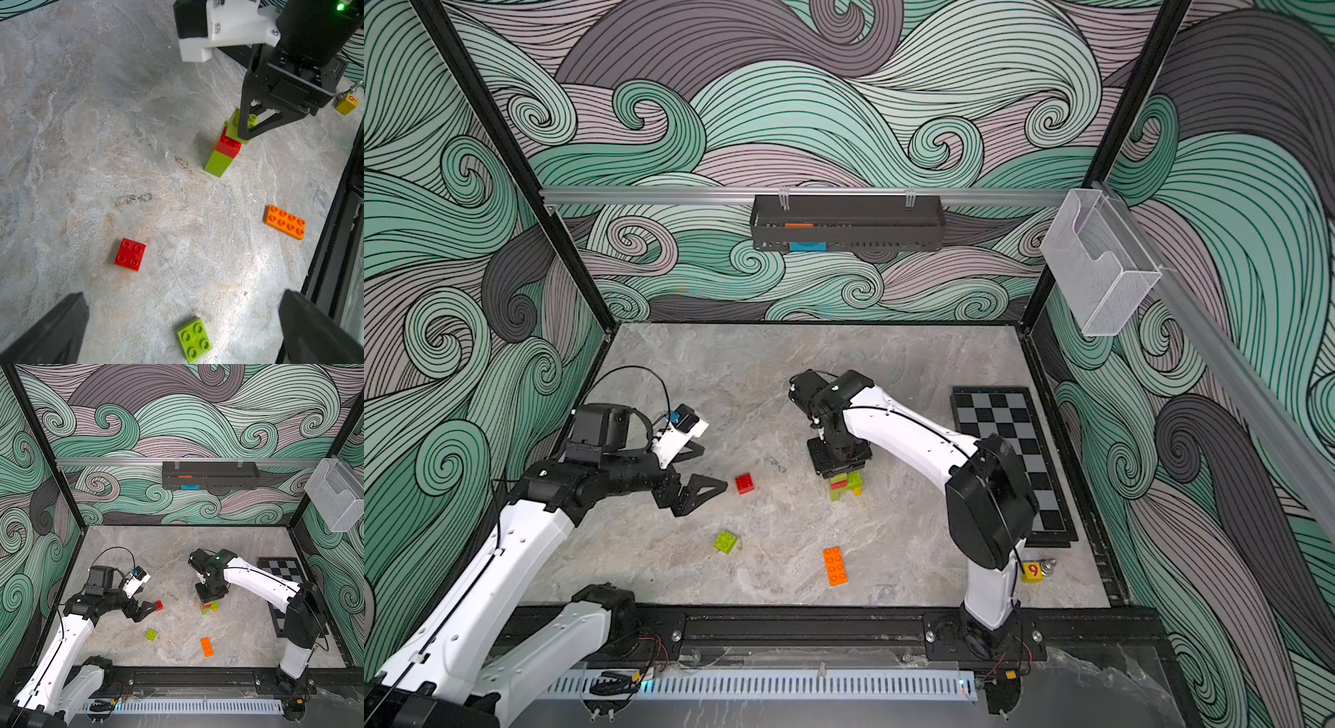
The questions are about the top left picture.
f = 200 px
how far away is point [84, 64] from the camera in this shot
It's roughly 40 cm from the lens.

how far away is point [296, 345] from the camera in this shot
It's roughly 8 cm from the lens.

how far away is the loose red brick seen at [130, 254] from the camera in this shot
It's roughly 26 cm from the lens.

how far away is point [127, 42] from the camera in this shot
It's roughly 45 cm from the lens.

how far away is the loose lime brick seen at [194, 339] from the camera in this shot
It's roughly 24 cm from the lens.

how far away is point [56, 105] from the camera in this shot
It's roughly 35 cm from the lens.

